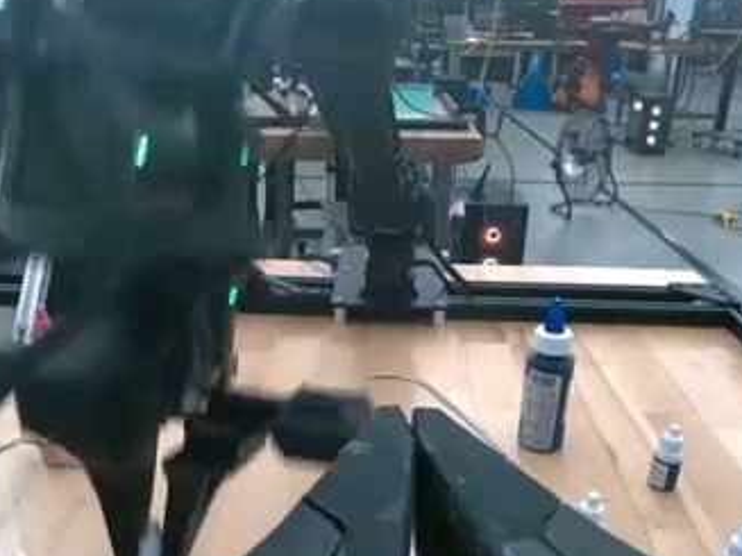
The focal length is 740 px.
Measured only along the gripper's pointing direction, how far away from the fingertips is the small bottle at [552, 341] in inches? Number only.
15.6

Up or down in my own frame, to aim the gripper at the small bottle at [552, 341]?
down

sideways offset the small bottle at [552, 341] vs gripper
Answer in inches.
right: 5.6

